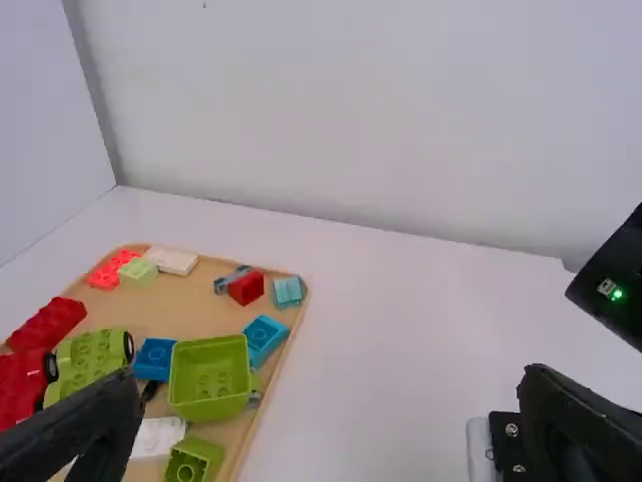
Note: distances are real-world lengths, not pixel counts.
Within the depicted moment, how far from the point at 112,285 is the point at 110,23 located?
1.215ft

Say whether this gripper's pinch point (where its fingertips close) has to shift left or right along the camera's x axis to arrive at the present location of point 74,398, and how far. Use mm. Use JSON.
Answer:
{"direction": "left", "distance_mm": 49}

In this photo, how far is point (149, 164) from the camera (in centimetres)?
66.1

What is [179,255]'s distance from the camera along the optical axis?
496 millimetres

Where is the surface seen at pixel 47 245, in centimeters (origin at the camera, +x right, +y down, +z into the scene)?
(-38.0, 0.1, 52.3)

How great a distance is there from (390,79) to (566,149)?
24.4cm

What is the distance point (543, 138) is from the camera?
1.645ft

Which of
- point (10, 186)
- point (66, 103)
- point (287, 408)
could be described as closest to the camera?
point (287, 408)

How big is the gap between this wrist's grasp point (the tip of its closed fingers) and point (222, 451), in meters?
0.259

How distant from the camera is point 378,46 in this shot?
1.589 feet

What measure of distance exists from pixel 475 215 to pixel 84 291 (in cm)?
52.8

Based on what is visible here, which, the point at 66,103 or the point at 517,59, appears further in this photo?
the point at 66,103

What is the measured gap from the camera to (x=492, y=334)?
43.6 cm

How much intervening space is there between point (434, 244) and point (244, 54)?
1.230ft

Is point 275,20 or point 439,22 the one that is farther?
point 275,20

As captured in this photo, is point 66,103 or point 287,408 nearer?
point 287,408

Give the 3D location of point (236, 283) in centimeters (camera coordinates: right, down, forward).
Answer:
(-10.4, 4.3, 43.8)

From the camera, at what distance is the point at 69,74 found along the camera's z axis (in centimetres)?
53.4

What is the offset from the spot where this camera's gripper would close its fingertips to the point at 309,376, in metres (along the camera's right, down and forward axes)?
(-0.020, 0.093, 0.285)

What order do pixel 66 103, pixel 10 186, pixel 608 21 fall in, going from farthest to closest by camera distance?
1. pixel 66 103
2. pixel 10 186
3. pixel 608 21

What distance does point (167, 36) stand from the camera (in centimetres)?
53.5

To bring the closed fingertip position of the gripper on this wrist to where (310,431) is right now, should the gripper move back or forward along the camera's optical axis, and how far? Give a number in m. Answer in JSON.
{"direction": "forward", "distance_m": 0.240}

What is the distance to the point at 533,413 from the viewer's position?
0.089 meters

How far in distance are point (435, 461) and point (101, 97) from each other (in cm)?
67.1

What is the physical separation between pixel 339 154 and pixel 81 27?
407 millimetres

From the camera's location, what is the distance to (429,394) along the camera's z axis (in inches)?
14.59

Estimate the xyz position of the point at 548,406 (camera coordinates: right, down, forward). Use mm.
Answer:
(47, 34, 83)
